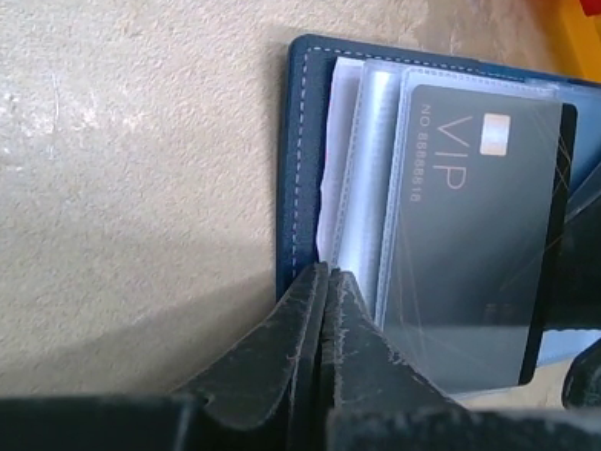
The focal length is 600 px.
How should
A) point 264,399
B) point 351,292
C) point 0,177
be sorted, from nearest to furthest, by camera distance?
point 264,399 < point 0,177 < point 351,292

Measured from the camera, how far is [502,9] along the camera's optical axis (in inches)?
8.70

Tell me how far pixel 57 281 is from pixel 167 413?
0.085m

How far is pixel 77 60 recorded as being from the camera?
0.113m

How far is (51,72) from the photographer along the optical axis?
0.110m

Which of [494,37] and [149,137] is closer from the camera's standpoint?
[149,137]

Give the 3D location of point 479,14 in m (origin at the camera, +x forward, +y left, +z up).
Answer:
(0.209, -0.066, 0.077)

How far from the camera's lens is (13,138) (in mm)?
107

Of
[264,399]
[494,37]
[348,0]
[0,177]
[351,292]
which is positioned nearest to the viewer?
[264,399]

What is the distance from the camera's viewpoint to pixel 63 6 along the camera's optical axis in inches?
4.37

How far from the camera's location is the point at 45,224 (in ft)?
0.365

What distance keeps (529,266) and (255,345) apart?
0.100m

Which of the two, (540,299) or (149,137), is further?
(540,299)

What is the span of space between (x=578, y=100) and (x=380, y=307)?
89 mm

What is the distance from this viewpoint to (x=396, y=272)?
155 mm

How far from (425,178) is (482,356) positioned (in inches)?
2.23

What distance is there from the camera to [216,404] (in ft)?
0.247

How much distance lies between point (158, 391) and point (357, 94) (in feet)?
0.264

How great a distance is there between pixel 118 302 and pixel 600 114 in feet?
0.496

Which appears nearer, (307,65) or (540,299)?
(307,65)

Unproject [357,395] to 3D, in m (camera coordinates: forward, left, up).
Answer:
(0.078, -0.008, -0.022)

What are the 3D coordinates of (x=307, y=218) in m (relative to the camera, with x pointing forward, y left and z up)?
(0.148, -0.002, 0.002)

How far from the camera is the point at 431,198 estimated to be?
0.152m
